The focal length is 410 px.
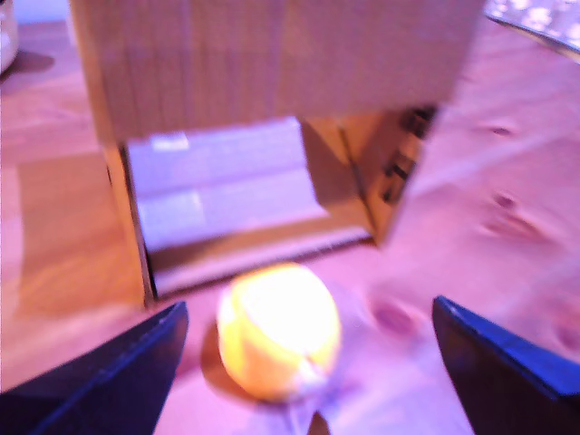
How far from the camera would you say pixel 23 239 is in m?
0.23

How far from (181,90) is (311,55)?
0.05m

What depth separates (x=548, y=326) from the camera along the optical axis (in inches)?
8.95

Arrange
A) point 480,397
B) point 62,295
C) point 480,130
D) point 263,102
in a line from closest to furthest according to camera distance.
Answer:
point 480,397 < point 263,102 < point 62,295 < point 480,130

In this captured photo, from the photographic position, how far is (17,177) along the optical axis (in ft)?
0.86

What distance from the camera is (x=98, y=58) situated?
4.59 inches

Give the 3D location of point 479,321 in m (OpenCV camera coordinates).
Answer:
(0.049, 0.026, 0.108)

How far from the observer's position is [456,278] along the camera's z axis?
0.801ft

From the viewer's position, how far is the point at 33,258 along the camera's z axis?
0.22m

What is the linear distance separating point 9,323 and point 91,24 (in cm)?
15.4

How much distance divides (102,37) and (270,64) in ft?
0.17

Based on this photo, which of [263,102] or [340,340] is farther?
[340,340]

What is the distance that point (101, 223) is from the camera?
243mm

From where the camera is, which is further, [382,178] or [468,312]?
[382,178]

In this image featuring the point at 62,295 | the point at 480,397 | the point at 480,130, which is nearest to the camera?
the point at 480,397

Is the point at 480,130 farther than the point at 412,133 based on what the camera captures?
Yes

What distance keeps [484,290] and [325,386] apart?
11.5 cm

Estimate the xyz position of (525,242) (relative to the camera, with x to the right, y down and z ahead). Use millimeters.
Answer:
(154, 14, 273)

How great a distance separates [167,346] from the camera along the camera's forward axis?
11.2 cm

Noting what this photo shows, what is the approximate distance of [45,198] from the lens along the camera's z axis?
9.93 inches

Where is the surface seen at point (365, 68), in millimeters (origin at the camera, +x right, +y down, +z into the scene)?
(27, -58, 154)

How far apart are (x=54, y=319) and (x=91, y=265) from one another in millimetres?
34

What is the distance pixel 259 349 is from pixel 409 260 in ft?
0.41
